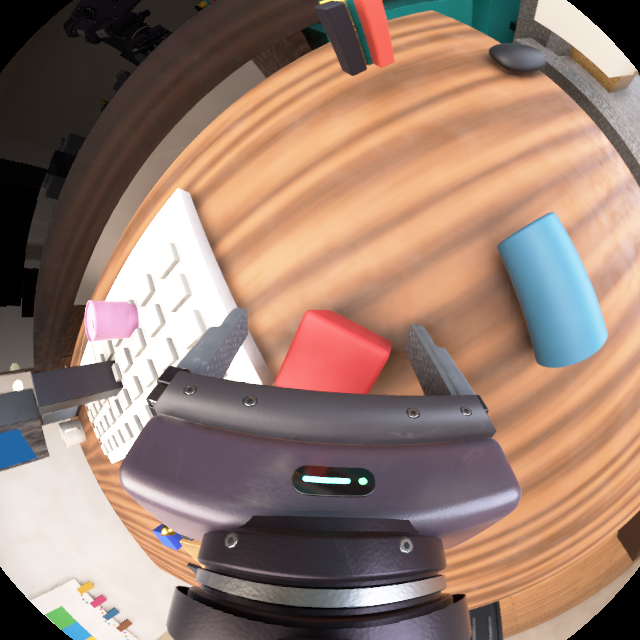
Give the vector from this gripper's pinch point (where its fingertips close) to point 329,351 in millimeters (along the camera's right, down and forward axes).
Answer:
(0, 13, -15)

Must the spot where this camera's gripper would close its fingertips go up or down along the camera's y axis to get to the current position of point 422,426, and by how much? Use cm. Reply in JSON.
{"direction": "down", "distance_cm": 2.6}

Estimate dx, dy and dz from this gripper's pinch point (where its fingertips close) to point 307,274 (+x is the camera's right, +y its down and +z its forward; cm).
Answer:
(-1.6, -4.5, 4.2)

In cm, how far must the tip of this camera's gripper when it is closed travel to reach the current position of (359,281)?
5.3

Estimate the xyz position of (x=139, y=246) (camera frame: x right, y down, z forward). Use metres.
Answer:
(-0.252, -0.102, 0.264)

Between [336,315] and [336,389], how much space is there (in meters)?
0.06

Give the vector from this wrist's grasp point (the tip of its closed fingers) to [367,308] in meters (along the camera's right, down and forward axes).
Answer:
(0.032, -0.015, 0.026)

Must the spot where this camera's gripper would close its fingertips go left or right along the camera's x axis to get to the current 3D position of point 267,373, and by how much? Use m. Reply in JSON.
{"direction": "left", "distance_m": 0.053}

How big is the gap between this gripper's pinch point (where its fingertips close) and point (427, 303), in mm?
80

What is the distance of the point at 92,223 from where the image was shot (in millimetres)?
327

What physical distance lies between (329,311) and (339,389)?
0.205 ft

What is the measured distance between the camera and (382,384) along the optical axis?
188mm

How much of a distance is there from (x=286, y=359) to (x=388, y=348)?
6.7cm

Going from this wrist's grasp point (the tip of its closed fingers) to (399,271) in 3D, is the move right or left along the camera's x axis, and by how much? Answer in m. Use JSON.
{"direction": "right", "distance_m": 0.056}

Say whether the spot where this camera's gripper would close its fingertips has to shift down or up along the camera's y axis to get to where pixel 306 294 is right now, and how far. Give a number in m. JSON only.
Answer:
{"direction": "up", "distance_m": 0.028}

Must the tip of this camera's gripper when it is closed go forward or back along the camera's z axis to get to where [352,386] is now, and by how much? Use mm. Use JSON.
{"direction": "back", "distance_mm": 19}

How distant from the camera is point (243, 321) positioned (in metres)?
0.15

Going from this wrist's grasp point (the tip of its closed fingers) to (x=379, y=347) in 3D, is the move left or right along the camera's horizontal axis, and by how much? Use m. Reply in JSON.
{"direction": "right", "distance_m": 0.030}

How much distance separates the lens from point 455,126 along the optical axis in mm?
152

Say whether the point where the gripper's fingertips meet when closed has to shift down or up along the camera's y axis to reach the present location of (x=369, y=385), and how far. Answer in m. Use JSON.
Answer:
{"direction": "down", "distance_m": 0.033}
